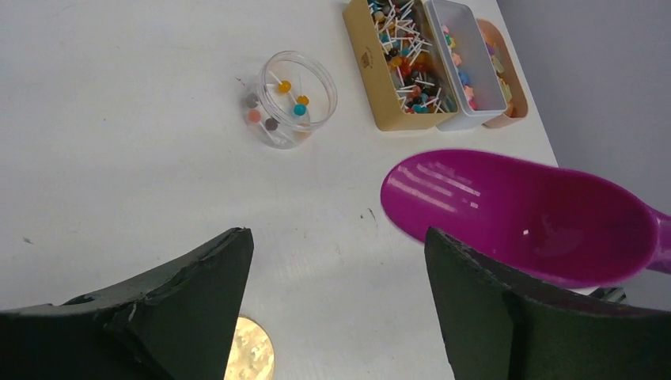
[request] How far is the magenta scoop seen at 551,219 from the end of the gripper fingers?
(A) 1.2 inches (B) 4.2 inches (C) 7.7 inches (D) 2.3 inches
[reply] (B)
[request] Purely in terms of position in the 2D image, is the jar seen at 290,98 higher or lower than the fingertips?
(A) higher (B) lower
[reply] (A)
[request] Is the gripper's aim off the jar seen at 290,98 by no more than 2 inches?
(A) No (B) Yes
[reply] (A)
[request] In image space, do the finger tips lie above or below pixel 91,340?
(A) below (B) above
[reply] (B)
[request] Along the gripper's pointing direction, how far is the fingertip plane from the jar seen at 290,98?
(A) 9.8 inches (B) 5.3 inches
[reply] (A)
